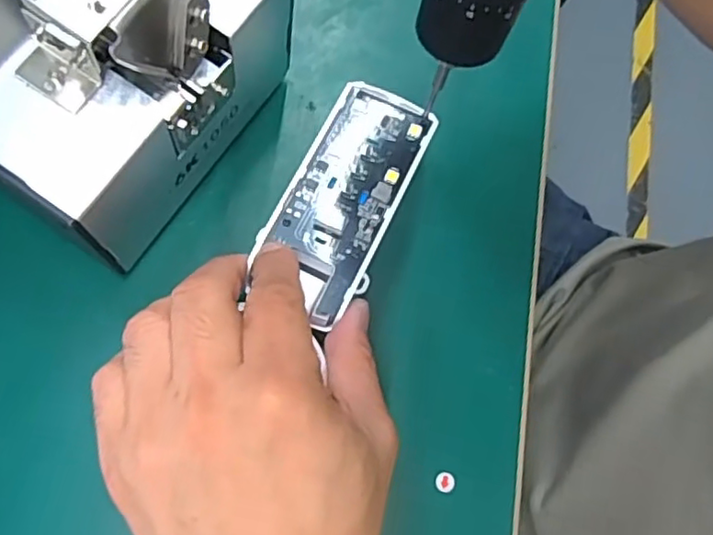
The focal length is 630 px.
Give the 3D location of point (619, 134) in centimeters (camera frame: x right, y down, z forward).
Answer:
(46.7, -23.6, 113.8)

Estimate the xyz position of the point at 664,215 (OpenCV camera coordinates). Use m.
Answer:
(0.539, -0.091, 1.125)

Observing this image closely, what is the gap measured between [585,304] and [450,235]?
16.0 centimetres

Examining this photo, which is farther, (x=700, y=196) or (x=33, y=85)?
(x=700, y=196)

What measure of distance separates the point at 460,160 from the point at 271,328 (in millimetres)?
165

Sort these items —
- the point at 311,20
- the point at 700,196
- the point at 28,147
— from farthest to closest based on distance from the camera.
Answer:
the point at 700,196, the point at 311,20, the point at 28,147

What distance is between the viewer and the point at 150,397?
0.631 ft

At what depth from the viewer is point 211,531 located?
18.1cm

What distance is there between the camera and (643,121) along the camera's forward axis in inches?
44.03

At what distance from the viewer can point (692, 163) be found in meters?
1.11

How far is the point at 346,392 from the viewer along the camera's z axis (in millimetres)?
224

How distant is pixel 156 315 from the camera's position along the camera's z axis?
212 millimetres

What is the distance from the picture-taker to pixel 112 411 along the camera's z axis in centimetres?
20.2

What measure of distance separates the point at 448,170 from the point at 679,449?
0.17 metres

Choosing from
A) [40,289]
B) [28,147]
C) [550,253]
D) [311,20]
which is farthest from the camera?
[550,253]

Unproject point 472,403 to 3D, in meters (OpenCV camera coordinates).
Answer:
(0.055, 0.065, 0.302)

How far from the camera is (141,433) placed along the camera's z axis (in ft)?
0.62

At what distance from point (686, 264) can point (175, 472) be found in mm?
334

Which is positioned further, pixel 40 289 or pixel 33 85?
pixel 40 289

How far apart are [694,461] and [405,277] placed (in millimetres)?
153

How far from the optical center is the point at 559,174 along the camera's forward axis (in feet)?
3.83

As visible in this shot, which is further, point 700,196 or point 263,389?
point 700,196

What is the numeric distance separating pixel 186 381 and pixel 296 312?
0.135ft
